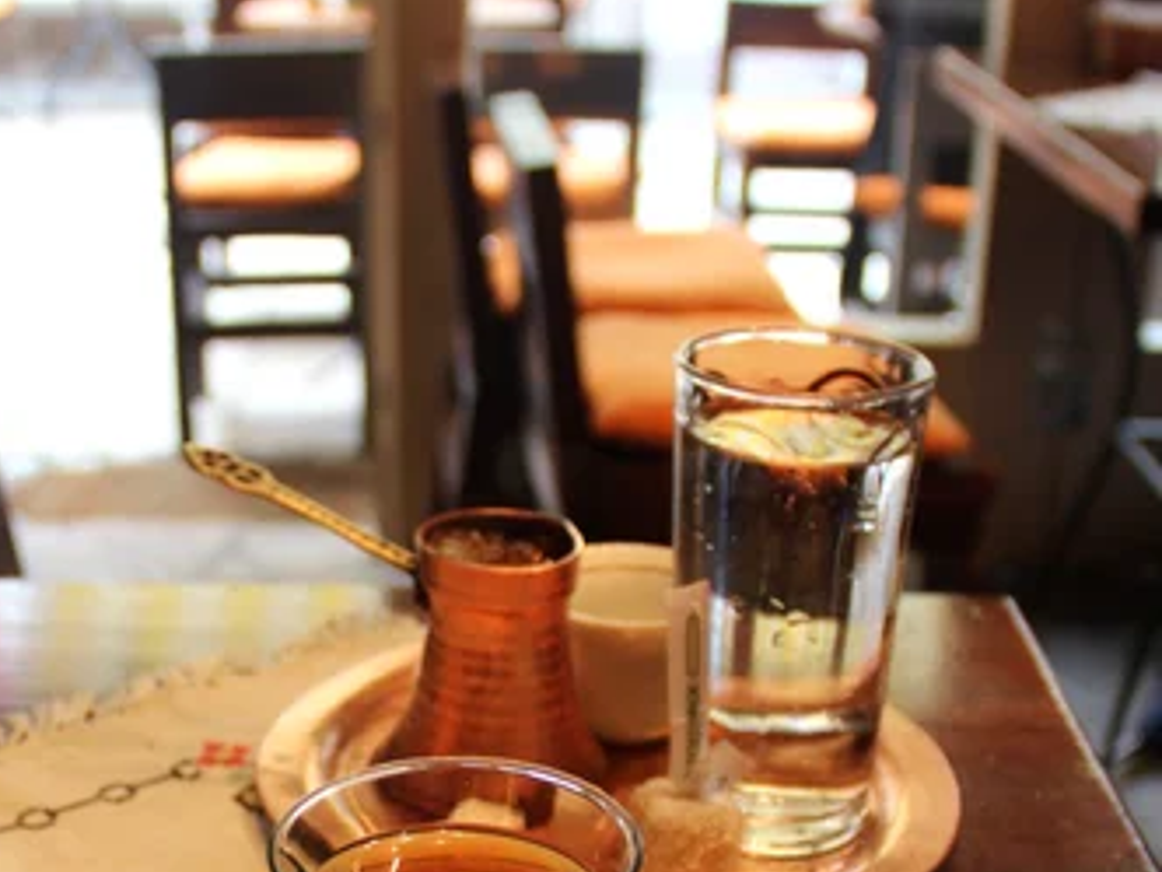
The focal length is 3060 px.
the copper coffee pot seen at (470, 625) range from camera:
72.6 centimeters
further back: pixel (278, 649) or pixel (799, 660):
Pixel (278, 649)
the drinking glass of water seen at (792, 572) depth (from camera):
73.6 centimeters
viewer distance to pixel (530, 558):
73.5 centimeters
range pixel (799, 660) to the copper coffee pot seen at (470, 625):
8.3 centimeters
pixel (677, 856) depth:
70.6 centimeters
